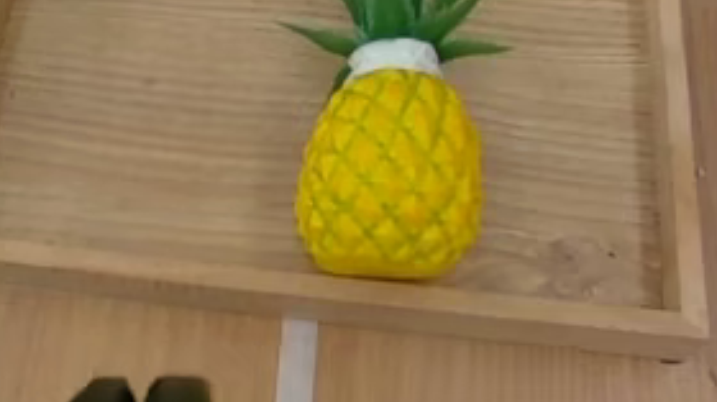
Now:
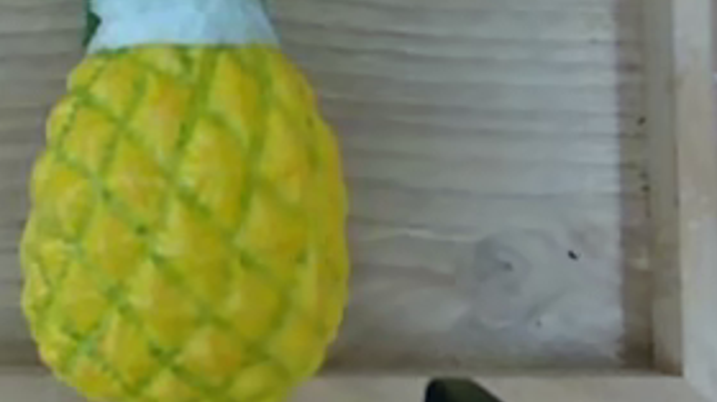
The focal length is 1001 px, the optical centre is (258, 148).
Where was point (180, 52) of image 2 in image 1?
[402, 72]
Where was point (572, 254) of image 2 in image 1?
[611, 254]
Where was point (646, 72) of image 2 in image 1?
[655, 157]
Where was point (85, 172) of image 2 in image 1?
[351, 121]
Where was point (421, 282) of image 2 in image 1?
[517, 262]
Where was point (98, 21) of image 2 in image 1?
[353, 66]
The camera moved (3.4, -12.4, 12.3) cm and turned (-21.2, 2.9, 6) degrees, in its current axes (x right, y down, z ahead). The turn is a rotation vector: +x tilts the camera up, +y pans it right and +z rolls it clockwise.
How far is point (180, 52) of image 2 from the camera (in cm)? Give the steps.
In image 1: (402, 72)
Lens distortion: small
Corrected for the turn = (402, 72) rotated by (21.2, -2.9, -6) degrees = (332, -342)
Parallax in y = -342 − 52 = -394 px
Pixels from centre = -342 − 148 = -490 px
Depth = (focal length × move down − pixels from centre × move ahead) / parallax = (1001 × (-12.4) − (-490) × 12.3) / (-394) = (-12412.4 − (-6027)) / (-394) = -6385.4 / (-394) = 16.2 cm
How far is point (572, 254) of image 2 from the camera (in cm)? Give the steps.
In image 1: (611, 254)
Lens distortion: small
Corrected for the turn = (611, 254) rotated by (21.2, -2.9, -6) degrees = (556, -158)
Parallax in y = -158 − 254 = -412 px
Pixels from centre = -158 − 148 = -306 px
Depth = (focal length × move down − pixels from centre × move ahead) / parallax = (1001 × (-12.4) − (-306) × 12.3) / (-412) = (-12412.4 − (-3763.8)) / (-412) = -8648.6 / (-412) = 21.0 cm
